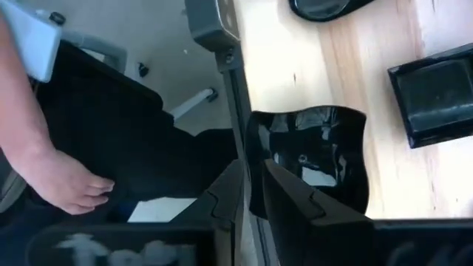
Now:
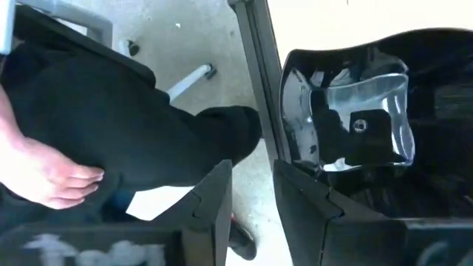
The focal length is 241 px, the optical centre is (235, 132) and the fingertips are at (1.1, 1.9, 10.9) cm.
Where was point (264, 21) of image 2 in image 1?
[241, 85]
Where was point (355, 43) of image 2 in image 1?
[293, 108]
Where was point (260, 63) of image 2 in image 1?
[238, 109]
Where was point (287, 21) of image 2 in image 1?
[256, 86]
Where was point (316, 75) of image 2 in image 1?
[274, 125]
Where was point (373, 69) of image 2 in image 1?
[307, 124]
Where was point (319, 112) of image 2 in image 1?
[275, 148]
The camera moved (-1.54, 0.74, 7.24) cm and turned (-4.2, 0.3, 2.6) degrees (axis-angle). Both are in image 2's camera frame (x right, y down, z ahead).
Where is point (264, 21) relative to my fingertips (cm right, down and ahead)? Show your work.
Same point in image 1: (241, 85)
Lens distortion: small
Without the rotation = (241, 85) rotated by (4.2, -0.3, -2.6) degrees = (237, 66)
Parallax in y = 66 − 21 = 45 px
Pixels from centre = 66 − 132 = -66 px
Depth = (focal length × move down − pixels from centre × move ahead) ÷ parallax = (241 × 0.74 − (-66) × 7.24) ÷ 45 = (178.34 − (-477.84)) ÷ 45 = 656.18 ÷ 45 = 14.6 cm
Right of the camera = (x − centre x) × depth ÷ focal length = (264 − 235) × 14.6 ÷ 241 = 1.8 cm
Down from the camera = (y − centre y) × depth ÷ focal length = (21 − 132) × 14.6 ÷ 241 = -6.7 cm
From the fingertips = (right, down, depth) − fingertips = (1.8, -6.7, 14.6) − (1.1, 1.9, 10.9) = (0.7, -8.6, 3.7) cm
Between the fingers? no
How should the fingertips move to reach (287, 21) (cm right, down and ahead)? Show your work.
Same point in image 1: (256, 86)
Lens distortion: small
Without the rotation = (256, 86) rotated by (4.2, -0.3, -2.6) degrees = (253, 67)
Parallax in y = 67 − 21 = 46 px
Pixels from centre = 67 − 132 = -65 px
Depth = (focal length × move down − pixels from centre × move ahead) ÷ parallax = (241 × 0.74 − (-65) × 7.24) ÷ 46 = (178.34 − (-470.6)) ÷ 46 = 648.94 ÷ 46 = 14.1 cm
Right of the camera = (x − centre x) × depth ÷ focal length = (287 − 235) × 14.1 ÷ 241 = 3.0 cm
Down from the camera = (y − centre y) × depth ÷ focal length = (21 − 132) × 14.1 ÷ 241 = -6.5 cm
From the fingertips = (right, down, depth) − fingertips = (3.0, -6.5, 14.1) − (1.1, 1.9, 10.9) = (1.9, -8.4, 3.2) cm
Between the fingers? no
